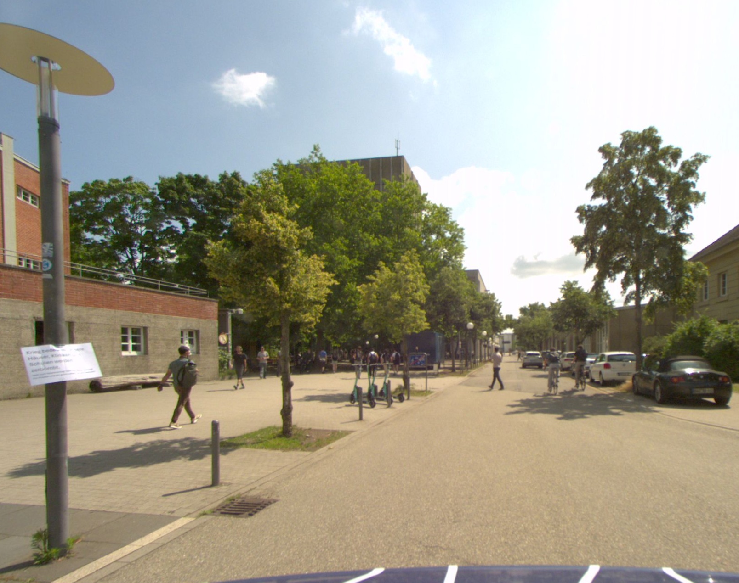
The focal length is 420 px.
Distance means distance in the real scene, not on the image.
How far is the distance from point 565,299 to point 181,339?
77.2 feet

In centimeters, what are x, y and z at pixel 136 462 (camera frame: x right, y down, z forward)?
(-352, 270, 705)

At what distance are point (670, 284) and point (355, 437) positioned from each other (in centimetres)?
1186

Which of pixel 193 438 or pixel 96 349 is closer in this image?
pixel 193 438

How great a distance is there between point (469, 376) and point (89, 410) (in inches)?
791

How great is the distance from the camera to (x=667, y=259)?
41.6ft

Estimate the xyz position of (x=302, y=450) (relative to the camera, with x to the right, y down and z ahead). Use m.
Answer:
(-1.15, 2.87, 7.58)

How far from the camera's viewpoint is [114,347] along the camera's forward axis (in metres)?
18.1

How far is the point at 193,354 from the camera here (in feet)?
72.7

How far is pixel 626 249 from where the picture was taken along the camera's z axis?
40.7ft

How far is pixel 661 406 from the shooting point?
9.59 m

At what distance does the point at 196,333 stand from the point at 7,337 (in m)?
7.79

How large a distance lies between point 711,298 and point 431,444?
92.2 feet

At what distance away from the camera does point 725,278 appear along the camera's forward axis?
2371 centimetres

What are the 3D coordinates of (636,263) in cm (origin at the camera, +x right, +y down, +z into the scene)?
(906, -105, 1295)

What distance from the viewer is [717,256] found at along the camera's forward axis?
2336 cm

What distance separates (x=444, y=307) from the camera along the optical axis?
28305mm

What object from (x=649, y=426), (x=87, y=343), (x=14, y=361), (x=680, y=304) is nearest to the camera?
(x=649, y=426)

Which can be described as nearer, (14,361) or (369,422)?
(369,422)

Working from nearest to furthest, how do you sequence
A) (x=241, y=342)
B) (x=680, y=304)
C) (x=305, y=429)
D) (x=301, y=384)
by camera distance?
(x=305, y=429), (x=680, y=304), (x=301, y=384), (x=241, y=342)

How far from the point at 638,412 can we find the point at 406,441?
20.0 ft

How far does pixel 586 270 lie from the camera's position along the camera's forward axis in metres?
15.3
